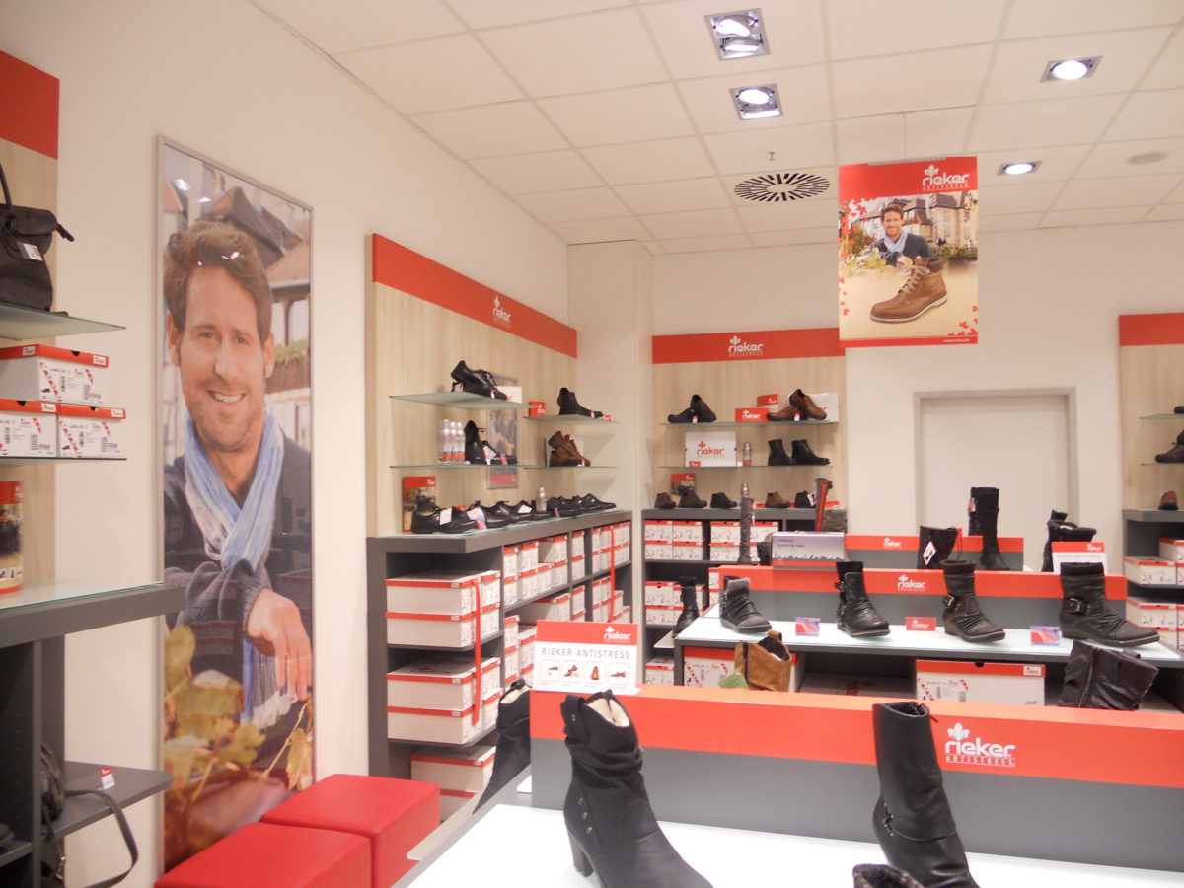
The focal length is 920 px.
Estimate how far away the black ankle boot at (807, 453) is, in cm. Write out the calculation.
Opposite edges: (792, 459), (829, 459)
Physical size ~ 25.2 cm
Size in pixels = 829 - 792 = 37 px
Depth = focal length * physical size / size in pixels = 920 * 25.2 / 37 = 626.6 cm
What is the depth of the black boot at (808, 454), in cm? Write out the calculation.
Opposite edges: (792, 459), (829, 459)
Physical size ~ 25.4 cm
Size in pixels = 829 - 792 = 37 px
Depth = focal length * physical size / size in pixels = 920 * 25.4 / 37 = 631.6 cm
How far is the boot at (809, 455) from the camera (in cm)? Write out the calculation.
Opposite edges: (792, 459), (829, 459)
Physical size ~ 25.4 cm
Size in pixels = 829 - 792 = 37 px
Depth = focal length * physical size / size in pixels = 920 * 25.4 / 37 = 631.6 cm
